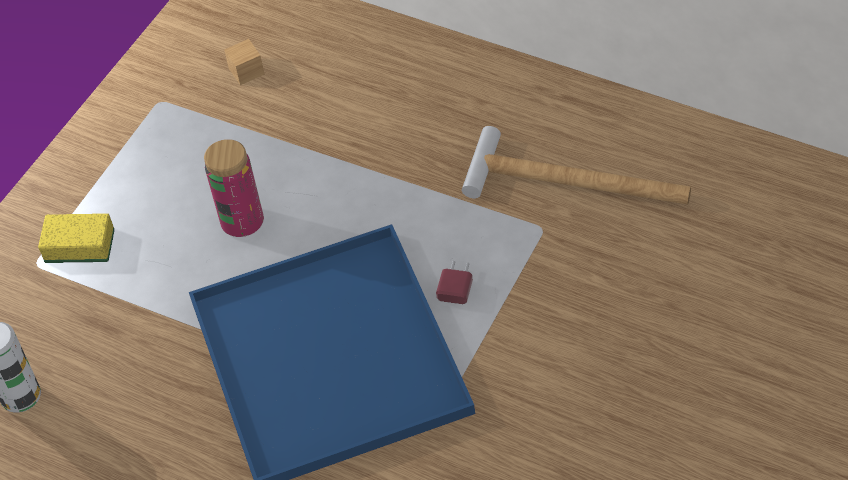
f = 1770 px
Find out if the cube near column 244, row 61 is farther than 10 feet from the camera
no
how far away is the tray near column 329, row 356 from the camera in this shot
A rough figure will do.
approx. 7 feet
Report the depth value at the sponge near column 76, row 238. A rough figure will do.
approx. 8 feet
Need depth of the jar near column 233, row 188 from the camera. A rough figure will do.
approx. 8 feet
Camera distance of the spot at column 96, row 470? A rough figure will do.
approx. 7 feet
